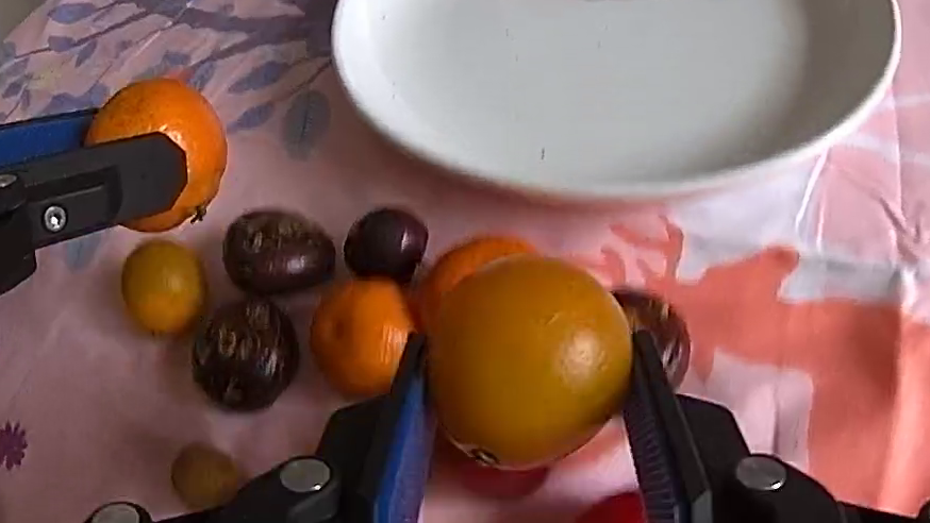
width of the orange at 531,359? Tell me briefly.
Around 34 millimeters, I'd say.

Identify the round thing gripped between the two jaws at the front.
It is a round orange-yellow fruit that looks like an orange.

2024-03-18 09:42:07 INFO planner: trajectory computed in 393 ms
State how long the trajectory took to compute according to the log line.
393 ms

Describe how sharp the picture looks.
The picture is somewhat soft, with blur on several of the fruits.

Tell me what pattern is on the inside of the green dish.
The dish is white and plain inside.

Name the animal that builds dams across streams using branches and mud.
Beavers build dams across streams using branches and mud.

